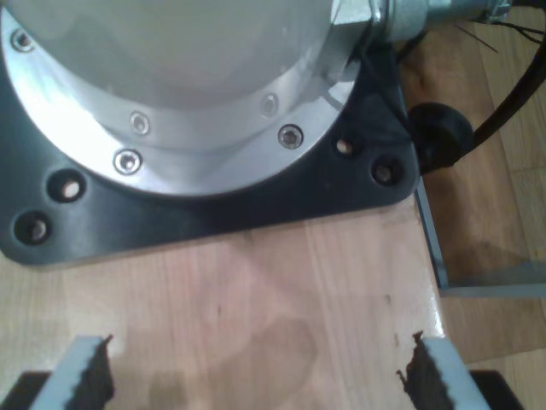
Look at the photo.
Input: Can you see the bare wooden table?
Output: yep
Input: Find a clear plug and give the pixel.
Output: I don't see any clear plug in this image.
Input: From this vantage point, how far off is the black base plate at (213, 209)? Roughly is fine. Use a full sentence.
Output: The black base plate at (213, 209) has a depth from the camera of 17 centimetres.
Input: How far into the scene is the surface at (307, 382), counting from the camera? Roughly is fine. Use a full sentence.
Output: In this image, the depth of the surface at (307, 382) is roughly 18 centimetres.
